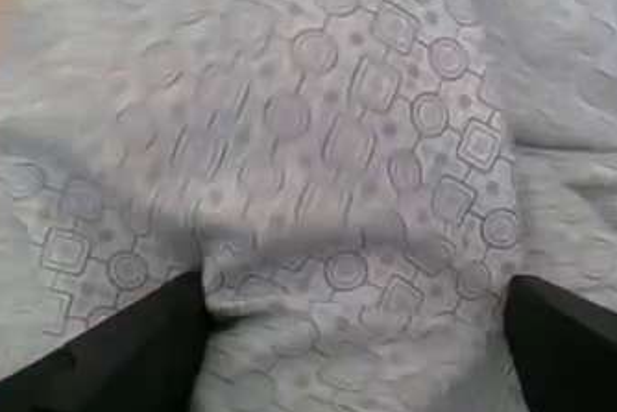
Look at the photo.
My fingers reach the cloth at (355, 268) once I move 0.002 m to the left, 0.009 m up and 0.002 m back.
